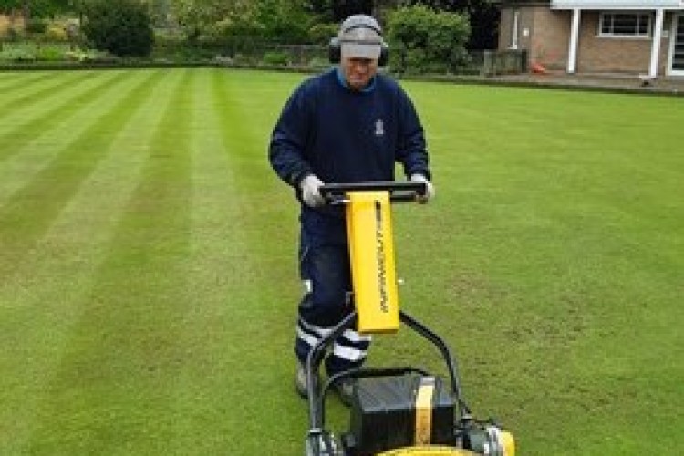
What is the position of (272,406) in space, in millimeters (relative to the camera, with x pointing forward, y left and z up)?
(4770, 354, -906)

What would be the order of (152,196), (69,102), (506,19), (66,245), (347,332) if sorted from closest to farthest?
(347,332), (66,245), (152,196), (69,102), (506,19)

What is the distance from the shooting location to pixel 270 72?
36.2 meters

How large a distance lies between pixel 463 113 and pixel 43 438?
55.0 ft

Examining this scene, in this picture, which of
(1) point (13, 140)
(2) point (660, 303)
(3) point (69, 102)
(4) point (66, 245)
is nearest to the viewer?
(2) point (660, 303)

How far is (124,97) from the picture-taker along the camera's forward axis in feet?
74.2

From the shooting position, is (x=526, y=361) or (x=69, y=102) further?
(x=69, y=102)

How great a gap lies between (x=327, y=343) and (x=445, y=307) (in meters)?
2.60

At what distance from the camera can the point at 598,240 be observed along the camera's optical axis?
8.52 meters

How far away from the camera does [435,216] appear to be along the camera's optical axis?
31.2 feet

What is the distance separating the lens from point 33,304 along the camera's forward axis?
6359mm

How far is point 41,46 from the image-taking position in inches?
1779

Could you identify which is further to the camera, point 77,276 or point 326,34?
point 326,34

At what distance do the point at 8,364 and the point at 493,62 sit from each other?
32822 millimetres

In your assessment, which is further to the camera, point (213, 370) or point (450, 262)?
point (450, 262)

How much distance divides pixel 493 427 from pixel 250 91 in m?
22.0

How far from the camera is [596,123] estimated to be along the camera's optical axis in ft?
61.7

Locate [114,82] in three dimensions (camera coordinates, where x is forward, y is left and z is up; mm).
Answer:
(28000, 6785, 4337)

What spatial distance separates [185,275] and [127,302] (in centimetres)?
78

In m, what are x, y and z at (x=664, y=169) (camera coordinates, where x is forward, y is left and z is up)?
(12.69, -4.36, 0.79)

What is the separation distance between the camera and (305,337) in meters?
4.73

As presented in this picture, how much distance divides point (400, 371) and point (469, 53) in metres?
35.7

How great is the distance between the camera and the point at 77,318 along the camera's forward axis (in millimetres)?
6051
